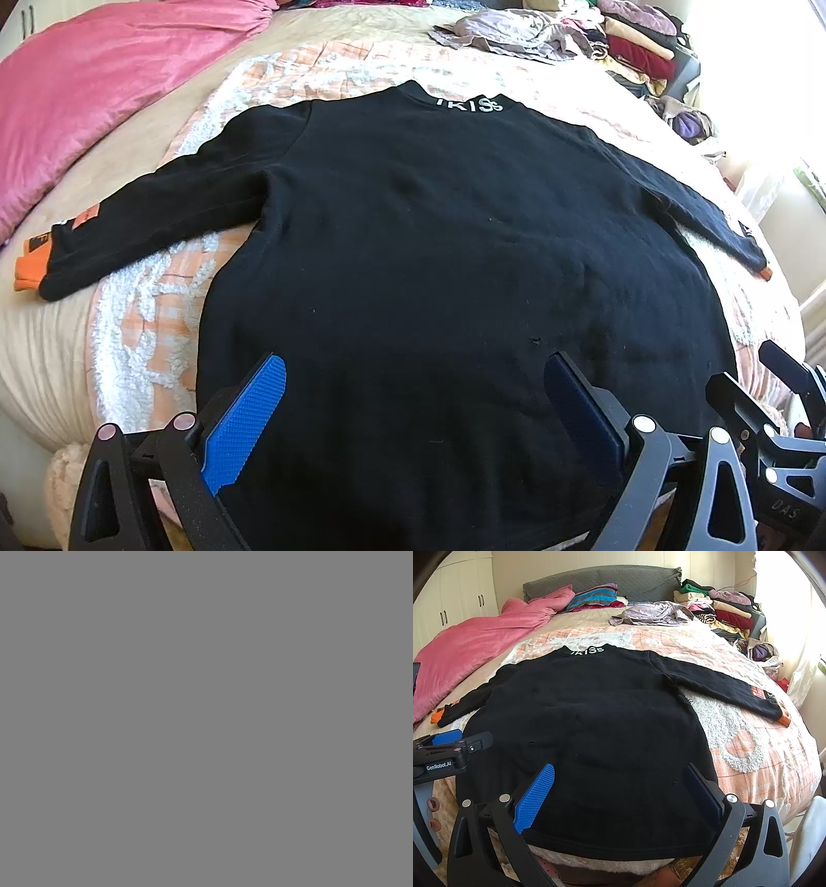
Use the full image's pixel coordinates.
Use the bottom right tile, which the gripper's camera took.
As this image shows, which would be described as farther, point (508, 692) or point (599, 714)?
point (508, 692)

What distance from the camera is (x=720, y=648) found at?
0.476 metres

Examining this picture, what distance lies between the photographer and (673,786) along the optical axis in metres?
0.158

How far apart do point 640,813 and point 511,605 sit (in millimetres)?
1787

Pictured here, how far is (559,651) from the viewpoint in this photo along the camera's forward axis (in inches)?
15.62

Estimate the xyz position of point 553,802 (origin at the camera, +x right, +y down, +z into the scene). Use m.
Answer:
(-0.072, 0.090, 0.148)

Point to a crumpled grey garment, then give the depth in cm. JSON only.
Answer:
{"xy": [650, 613], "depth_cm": 72.4}

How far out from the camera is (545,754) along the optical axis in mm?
185

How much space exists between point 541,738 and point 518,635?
0.910m

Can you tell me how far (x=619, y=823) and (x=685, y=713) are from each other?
6.80 inches

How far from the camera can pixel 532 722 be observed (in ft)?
0.723

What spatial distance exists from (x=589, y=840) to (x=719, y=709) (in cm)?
27.1

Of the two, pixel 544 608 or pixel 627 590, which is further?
pixel 627 590

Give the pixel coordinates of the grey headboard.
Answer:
(598,579)

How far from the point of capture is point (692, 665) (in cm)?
34.9

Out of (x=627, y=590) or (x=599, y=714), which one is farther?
(x=627, y=590)

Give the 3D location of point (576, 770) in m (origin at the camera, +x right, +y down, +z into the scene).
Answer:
(-0.049, 0.058, 0.174)

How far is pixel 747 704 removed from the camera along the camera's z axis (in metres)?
0.229

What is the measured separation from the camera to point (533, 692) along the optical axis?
0.285 meters
